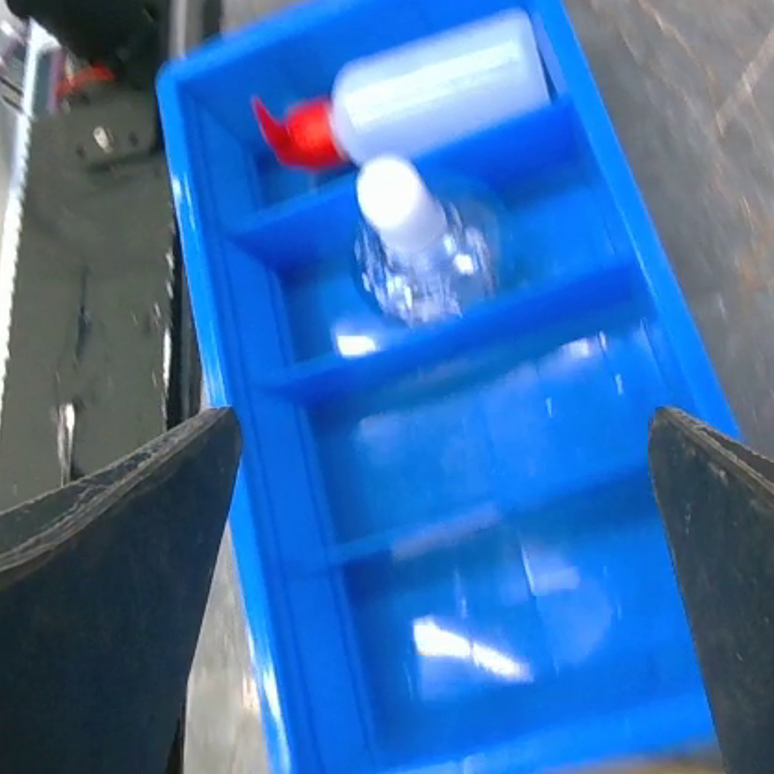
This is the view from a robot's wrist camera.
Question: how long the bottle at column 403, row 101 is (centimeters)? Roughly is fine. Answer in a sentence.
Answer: The longest measurement of the bottle at column 403, row 101 is around 14 cm.

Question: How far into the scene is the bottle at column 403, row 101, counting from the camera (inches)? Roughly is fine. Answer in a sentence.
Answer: Seen from the camera, the bottle at column 403, row 101 lies at a depth of 14 in.

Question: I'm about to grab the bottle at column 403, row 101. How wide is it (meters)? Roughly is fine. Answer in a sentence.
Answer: Edge to edge, the bottle at column 403, row 101 spans 0.06 m.

